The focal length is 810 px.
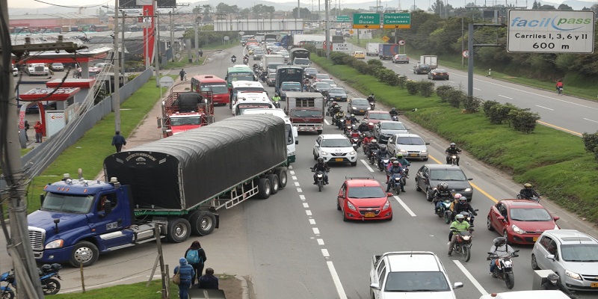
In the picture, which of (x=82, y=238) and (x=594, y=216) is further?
(x=594, y=216)

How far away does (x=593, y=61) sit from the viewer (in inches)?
2869

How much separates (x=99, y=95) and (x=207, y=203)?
131ft

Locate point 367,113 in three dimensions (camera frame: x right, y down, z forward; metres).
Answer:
(4.34, -2.25, 51.22)

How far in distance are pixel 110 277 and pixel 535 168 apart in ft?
71.5

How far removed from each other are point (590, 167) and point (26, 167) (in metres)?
26.2

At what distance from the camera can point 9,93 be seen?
12.8 m

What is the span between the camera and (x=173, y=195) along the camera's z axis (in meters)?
24.1

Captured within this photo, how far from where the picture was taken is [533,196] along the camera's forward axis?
91.2 ft

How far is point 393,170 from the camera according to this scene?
3256 centimetres

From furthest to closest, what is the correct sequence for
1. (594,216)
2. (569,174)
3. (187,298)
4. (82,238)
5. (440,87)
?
(440,87)
(569,174)
(594,216)
(82,238)
(187,298)

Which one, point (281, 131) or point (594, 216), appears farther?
point (281, 131)

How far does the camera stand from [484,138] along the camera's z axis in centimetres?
4453

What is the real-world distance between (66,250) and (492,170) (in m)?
23.3

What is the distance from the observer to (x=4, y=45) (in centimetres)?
1250

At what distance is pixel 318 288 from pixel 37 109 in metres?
51.0

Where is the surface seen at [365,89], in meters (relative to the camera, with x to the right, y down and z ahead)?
(6.51, -5.92, 79.44)

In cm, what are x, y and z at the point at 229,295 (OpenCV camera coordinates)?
(-164, 347, 1914)

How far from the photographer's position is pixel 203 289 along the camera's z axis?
15.8m

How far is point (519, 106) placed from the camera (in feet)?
197

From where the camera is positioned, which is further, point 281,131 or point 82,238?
point 281,131

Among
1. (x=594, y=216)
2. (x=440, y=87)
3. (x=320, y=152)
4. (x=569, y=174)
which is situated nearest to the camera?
(x=594, y=216)

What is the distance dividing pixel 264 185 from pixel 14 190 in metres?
18.8
